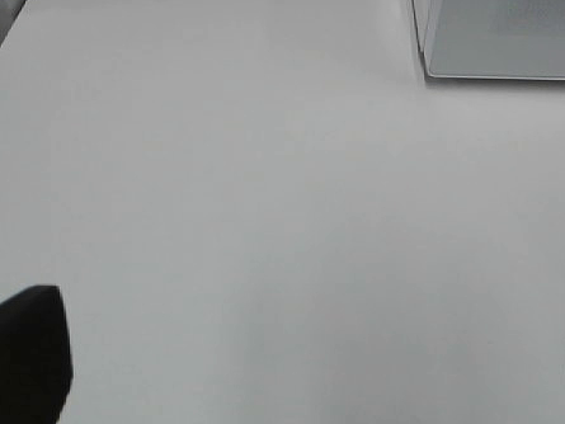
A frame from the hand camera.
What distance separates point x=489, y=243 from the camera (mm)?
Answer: 427 mm.
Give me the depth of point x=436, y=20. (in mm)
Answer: 468 mm.
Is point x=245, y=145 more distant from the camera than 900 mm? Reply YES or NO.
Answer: NO.
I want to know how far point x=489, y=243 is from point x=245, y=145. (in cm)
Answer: 19.7 cm.
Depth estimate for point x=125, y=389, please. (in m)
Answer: 0.375 m.
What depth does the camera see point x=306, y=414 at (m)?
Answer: 0.360 m.
